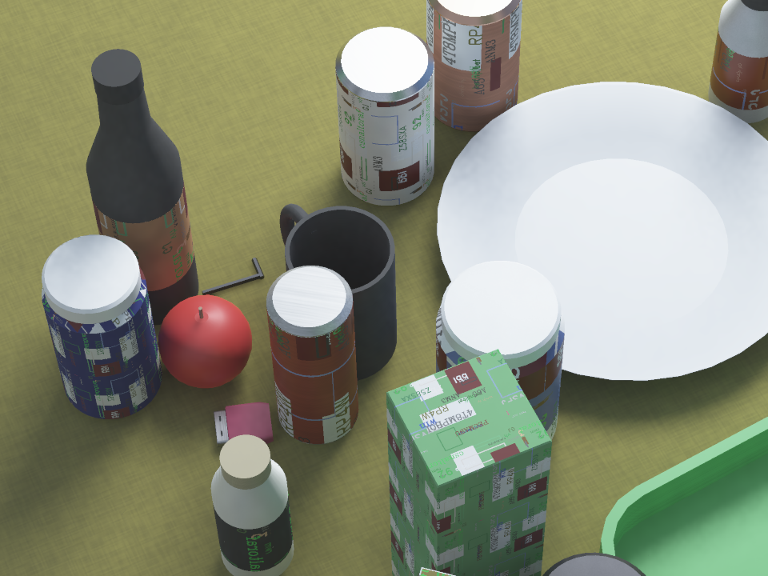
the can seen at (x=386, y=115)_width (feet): 0.2
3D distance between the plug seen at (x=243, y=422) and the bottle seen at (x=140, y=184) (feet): 0.6
